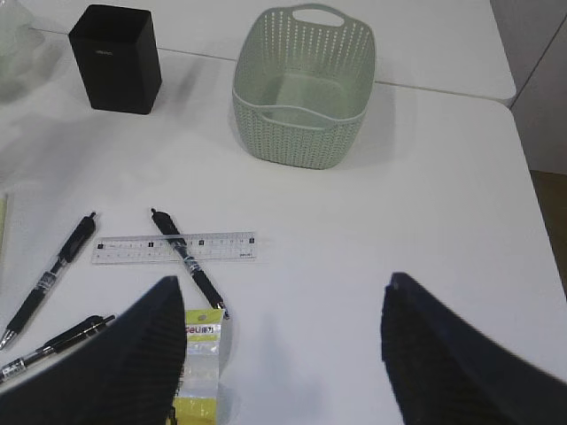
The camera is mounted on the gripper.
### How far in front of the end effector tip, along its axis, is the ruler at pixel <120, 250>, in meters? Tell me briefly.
Around 0.277 m forward.

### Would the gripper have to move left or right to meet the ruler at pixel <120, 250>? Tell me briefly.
left

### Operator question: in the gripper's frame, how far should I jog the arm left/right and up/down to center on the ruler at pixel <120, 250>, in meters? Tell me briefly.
It's 0.154 m left and 0.156 m down.

